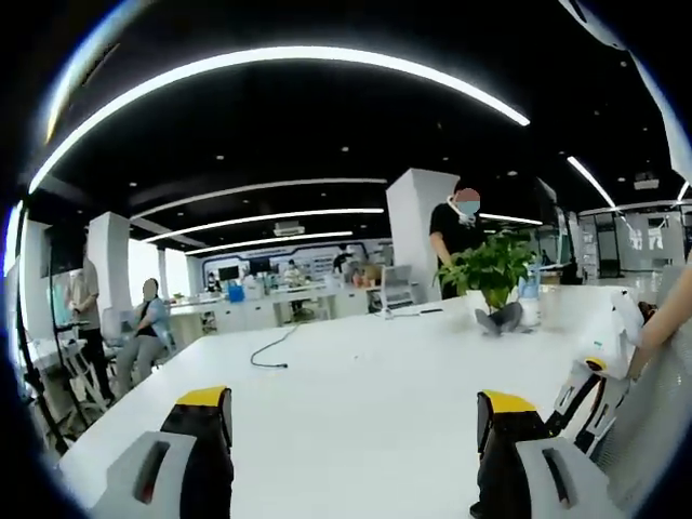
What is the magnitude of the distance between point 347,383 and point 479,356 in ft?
1.090

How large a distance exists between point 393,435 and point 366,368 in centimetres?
26.8

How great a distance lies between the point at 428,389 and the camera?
0.399m

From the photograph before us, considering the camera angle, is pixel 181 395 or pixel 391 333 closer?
pixel 181 395

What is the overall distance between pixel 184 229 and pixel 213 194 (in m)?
1.805

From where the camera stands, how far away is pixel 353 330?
36.78 inches

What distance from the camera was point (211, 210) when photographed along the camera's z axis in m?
3.606

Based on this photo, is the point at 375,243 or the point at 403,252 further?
the point at 375,243

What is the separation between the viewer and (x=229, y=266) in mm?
4639

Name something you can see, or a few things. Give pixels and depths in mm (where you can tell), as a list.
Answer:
- potted plant [491,275]: 676 mm
- black cable [253,356]
- white table [357,380]: 486 mm

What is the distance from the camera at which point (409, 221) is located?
10.922 ft

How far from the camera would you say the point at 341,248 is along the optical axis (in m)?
4.858

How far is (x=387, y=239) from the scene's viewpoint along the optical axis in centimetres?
488.1

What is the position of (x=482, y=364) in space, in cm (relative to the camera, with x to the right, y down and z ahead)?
(29.0, 19.7, 44.7)

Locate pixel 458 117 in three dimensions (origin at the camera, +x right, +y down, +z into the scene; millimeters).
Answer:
(1182, -1897, 1973)

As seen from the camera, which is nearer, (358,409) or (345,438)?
(345,438)

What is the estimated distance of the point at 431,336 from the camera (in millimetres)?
721

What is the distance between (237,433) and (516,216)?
6.003 meters
